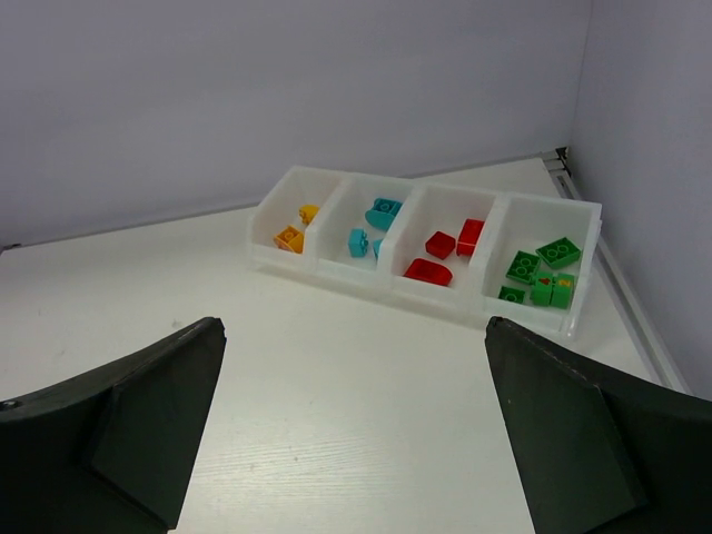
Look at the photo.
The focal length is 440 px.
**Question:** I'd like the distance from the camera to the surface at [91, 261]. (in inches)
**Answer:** about 32.4 inches

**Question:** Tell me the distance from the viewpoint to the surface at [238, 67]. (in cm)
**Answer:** about 66.6 centimeters

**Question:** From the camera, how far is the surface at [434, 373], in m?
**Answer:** about 0.526 meters

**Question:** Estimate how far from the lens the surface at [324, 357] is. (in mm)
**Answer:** about 575 millimeters

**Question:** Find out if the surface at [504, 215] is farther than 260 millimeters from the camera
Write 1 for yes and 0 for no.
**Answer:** 1

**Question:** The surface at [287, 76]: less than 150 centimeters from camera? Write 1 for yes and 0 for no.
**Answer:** 1

